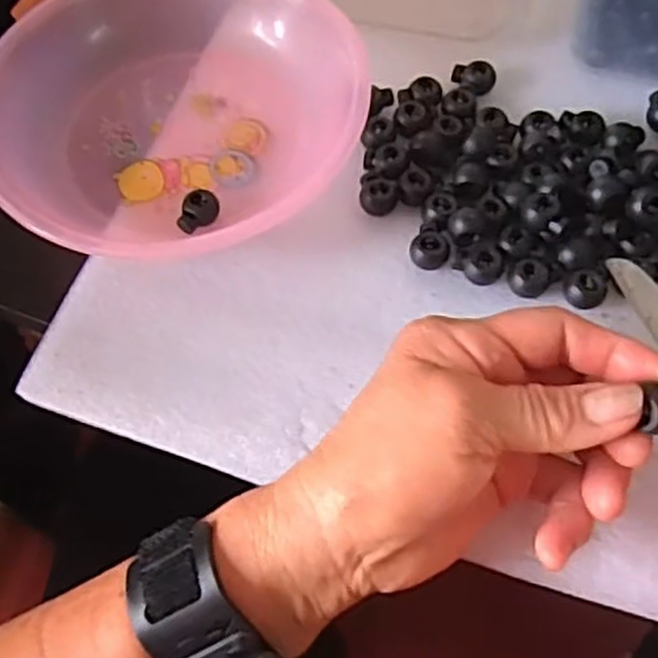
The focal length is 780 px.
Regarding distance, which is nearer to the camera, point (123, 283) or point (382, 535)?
point (382, 535)

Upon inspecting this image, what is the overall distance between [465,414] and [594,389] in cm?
4.9

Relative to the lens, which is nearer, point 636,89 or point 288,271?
point 288,271

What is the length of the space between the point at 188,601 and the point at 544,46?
34.3 cm

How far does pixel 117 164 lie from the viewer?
393 mm

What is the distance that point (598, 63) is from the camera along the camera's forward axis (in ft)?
1.40

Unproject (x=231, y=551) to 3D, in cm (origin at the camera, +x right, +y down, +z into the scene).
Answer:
(-3.4, 7.6, 26.7)

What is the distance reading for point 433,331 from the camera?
0.28m

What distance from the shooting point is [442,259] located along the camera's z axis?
36.0 cm

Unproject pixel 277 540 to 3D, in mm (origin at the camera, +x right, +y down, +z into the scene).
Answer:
(-18, 71, 266)

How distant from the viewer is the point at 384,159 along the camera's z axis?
0.39m

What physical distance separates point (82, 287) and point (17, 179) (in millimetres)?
62

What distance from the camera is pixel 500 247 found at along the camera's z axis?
14.28 inches

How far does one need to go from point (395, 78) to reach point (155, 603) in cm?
28.4

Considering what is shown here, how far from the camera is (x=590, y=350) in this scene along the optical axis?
0.934ft

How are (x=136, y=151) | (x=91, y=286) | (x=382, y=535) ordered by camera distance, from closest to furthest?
(x=382, y=535) < (x=91, y=286) < (x=136, y=151)

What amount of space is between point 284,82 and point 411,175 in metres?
0.09

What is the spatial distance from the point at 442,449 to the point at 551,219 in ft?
0.48

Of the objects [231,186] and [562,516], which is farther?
[231,186]

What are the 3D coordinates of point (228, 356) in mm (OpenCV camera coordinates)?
(-45, 12, 346)

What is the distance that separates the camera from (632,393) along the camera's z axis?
26.7 centimetres

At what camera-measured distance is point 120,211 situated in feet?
1.25

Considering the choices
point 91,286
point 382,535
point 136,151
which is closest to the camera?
point 382,535
